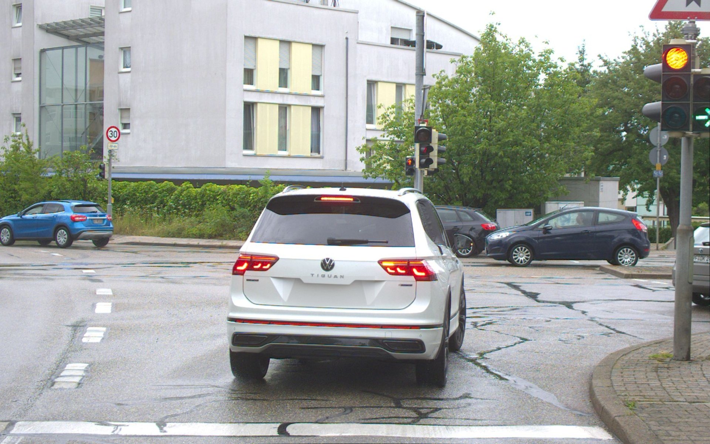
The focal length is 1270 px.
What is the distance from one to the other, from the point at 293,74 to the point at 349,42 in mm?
3489

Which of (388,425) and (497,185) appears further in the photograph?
(497,185)

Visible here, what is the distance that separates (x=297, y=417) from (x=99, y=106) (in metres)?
58.7

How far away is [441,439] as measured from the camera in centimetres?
850

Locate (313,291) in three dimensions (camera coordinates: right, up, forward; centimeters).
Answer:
(-30, -56, 963)

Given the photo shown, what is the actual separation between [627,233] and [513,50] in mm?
11492

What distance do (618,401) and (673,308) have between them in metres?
11.0

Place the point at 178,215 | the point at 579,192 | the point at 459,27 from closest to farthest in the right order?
1. the point at 579,192
2. the point at 178,215
3. the point at 459,27

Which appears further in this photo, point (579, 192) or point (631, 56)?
point (631, 56)

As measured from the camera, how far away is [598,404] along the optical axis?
32.3 ft

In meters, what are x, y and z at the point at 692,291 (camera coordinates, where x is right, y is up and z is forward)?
(5.33, -1.15, 19.89)

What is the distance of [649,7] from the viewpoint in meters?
12.1

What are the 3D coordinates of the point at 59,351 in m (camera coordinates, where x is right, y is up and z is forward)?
(-2.86, -1.30, 12.36)

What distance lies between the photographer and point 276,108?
55.0 meters

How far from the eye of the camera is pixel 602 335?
51.7 ft

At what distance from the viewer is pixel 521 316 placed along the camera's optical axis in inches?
697

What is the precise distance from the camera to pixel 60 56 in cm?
6431

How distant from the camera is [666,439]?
8044mm

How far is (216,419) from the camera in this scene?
8965mm

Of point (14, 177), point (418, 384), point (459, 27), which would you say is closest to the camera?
point (418, 384)

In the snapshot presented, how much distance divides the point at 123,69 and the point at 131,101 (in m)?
1.68

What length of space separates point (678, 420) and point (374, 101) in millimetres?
51062

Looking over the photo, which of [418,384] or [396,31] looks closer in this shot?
[418,384]
